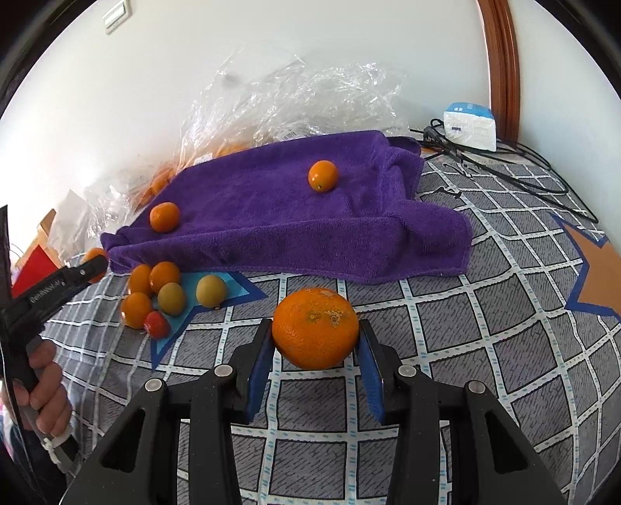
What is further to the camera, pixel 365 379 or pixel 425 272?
pixel 425 272

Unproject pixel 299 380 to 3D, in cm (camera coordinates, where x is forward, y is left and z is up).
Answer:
(12.5, 0.9, -6.6)

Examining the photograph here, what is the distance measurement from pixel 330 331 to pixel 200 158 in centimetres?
42.4

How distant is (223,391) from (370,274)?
11.6 cm

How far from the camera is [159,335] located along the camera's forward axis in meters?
0.155

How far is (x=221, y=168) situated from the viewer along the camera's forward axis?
0.336 metres

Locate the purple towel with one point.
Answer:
(280, 218)

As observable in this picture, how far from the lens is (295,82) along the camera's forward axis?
1.109 ft

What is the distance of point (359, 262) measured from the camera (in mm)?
156

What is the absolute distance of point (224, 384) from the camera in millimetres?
69

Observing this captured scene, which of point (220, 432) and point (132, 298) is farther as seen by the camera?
point (132, 298)

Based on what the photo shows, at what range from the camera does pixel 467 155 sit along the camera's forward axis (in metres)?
0.271

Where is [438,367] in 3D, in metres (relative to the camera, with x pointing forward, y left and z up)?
(0.110, -0.068, -0.057)

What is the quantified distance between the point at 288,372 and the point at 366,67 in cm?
40.0

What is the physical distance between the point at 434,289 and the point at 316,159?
24.0 cm

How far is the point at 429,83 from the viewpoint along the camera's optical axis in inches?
13.54

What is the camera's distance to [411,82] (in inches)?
13.75

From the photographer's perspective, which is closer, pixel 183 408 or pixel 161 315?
pixel 183 408
